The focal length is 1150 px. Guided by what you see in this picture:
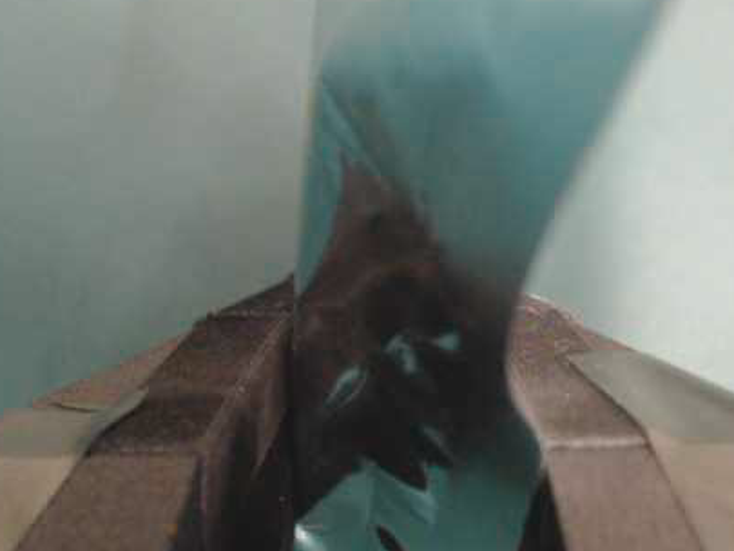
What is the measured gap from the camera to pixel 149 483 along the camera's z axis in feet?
0.261

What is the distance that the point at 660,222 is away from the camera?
0.178 m

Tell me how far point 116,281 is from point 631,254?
0.076 metres

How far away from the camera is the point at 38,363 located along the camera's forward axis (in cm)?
15.8

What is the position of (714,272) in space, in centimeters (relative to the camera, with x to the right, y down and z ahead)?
(5.3, 0.0, 17.4)

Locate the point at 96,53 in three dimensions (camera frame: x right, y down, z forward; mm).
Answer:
(-42, -35, 182)

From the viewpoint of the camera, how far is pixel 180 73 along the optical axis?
0.181 metres

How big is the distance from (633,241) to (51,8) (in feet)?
0.325

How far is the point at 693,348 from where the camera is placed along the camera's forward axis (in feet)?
0.552

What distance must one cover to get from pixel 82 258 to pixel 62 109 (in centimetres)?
2.6

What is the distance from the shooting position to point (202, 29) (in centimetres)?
18.5

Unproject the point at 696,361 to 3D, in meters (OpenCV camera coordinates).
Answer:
(0.048, 0.013, 0.167)

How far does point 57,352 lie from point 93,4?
0.199 feet

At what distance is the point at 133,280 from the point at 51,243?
0.013 m

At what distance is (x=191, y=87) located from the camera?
0.180 meters

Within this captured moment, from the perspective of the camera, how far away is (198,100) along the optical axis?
179 mm

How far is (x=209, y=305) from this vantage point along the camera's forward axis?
0.530 ft

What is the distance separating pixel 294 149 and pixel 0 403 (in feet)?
0.185
